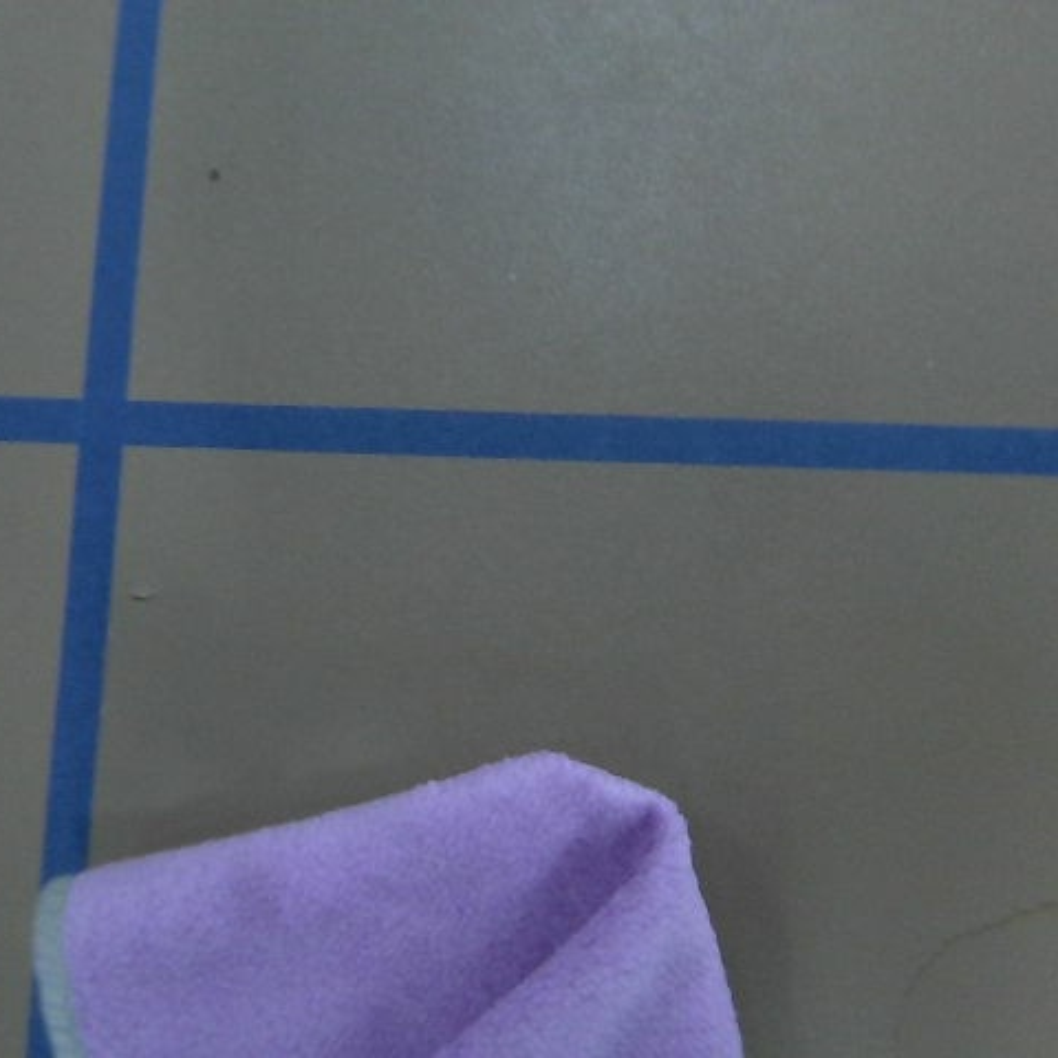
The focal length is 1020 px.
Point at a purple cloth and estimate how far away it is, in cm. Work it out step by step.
Location: (503, 909)
Opposite edges: (42, 905), (702, 905)
Apparent span = 702 - 42 = 660 px
Actual span ≈ 12.2 cm
Distance = focal length * actual span / apparent span = 1020 * 12.2 / 660 = 18.9 cm
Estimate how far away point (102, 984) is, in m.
0.182
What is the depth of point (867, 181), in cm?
21.9
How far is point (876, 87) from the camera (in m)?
0.220
